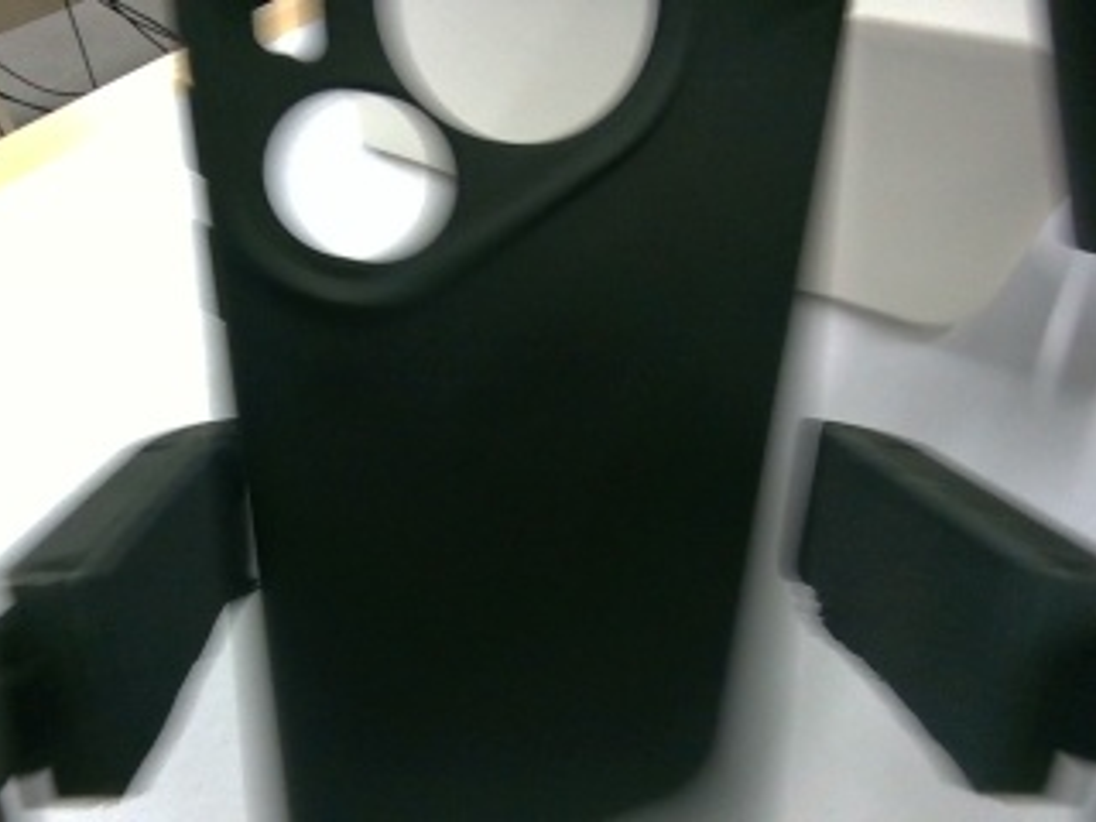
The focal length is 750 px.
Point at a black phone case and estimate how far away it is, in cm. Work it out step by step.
Location: (505, 385)
Opposite edges: (241, 411), (768, 411)
Span in pixels = 768 - 241 = 527 px
Actual span ≈ 6.4 cm
Depth = focal length * actual span / span in pixels = 750 * 6.4 / 527 = 9.1 cm
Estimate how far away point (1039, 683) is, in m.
0.062
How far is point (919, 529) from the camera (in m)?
0.074
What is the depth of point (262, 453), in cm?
9.3
